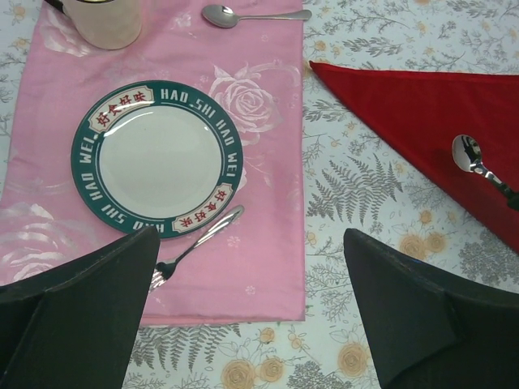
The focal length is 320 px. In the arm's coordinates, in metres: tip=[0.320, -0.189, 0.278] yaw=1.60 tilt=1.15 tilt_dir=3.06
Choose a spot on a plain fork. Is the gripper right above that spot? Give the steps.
Plain fork: pixel (199, 244)
Spot straight below the gripper: (203, 263)
Error right in the image ≈ -0.007 m
Error up in the image ≈ 0.023 m
Image right, in the arm's axes = (cos(yaw), sin(yaw)) = (cos(1.60), sin(1.60)) = (-0.029, 1.000)
Image up, in the arm's axes = (-sin(yaw), cos(yaw)) = (-1.000, -0.029)
Move = error right × image right + error up × image up = -0.007 × (-0.029, 1.000) + 0.023 × (-1.000, -0.029) = (-0.023, -0.008) m
Target = tip + move = (0.320, -0.189) + (-0.023, -0.008) = (0.297, -0.197) m
Distance to move = √((-0.023)² + (-0.008)²) = 0.024 m
Lined up (within 0.02 m)? 0.024 ≥ 0.02, so no
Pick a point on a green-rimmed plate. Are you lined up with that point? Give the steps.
Green-rimmed plate: pixel (158, 158)
Spot straight below the gripper: (203, 263)
Error right in the image ≈ -0.062 m
Error up in the image ≈ 0.127 m
Image right, in the arm's axes = (cos(yaw), sin(yaw)) = (cos(1.60), sin(1.60)) = (-0.029, 1.000)
Image up, in the arm's axes = (-sin(yaw), cos(yaw)) = (-1.000, -0.029)
Move = error right × image right + error up × image up = -0.062 × (-0.029, 1.000) + 0.127 × (-1.000, -0.029) = (-0.125, -0.066) m
Target = tip + move = (0.320, -0.189) + (-0.125, -0.066) = (0.195, -0.255) m
Distance to move = √((-0.125)² + (-0.066)²) = 0.141 m
Lined up (within 0.02 m)? 0.141 ≥ 0.02, so no
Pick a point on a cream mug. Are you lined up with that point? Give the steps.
Cream mug: pixel (101, 19)
Spot straight below the gripper: (203, 263)
Error right in the image ≈ -0.137 m
Error up in the image ≈ 0.272 m
Image right, in the arm's axes = (cos(yaw), sin(yaw)) = (cos(1.60), sin(1.60)) = (-0.029, 1.000)
Image up, in the arm's axes = (-sin(yaw), cos(yaw)) = (-1.000, -0.029)
Move = error right × image right + error up × image up = -0.137 × (-0.029, 1.000) + 0.272 × (-1.000, -0.029) = (-0.268, -0.145) m
Target = tip + move = (0.320, -0.189) + (-0.268, -0.145) = (0.052, -0.334) m
Distance to move = √((-0.268)² + (-0.145)²) = 0.305 m
Lined up (within 0.02 m)? 0.305 ≥ 0.02, so no
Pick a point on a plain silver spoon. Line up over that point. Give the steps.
Plain silver spoon: pixel (220, 15)
Spot straight below the gripper: (203, 263)
Error right in the image ≈ 0.005 m
Error up in the image ≈ 0.343 m
Image right, in the arm's axes = (cos(yaw), sin(yaw)) = (cos(1.60), sin(1.60)) = (-0.029, 1.000)
Image up, in the arm's axes = (-sin(yaw), cos(yaw)) = (-1.000, -0.029)
Move = error right × image right + error up × image up = 0.005 × (-0.029, 1.000) + 0.343 × (-1.000, -0.029) = (-0.343, -0.005) m
Target = tip + move = (0.320, -0.189) + (-0.343, -0.005) = (-0.023, -0.194) m
Distance to move = √((-0.343)² + (-0.005)²) = 0.343 m
Already lined up (within 0.02 m)? 0.343 ≥ 0.02, so no
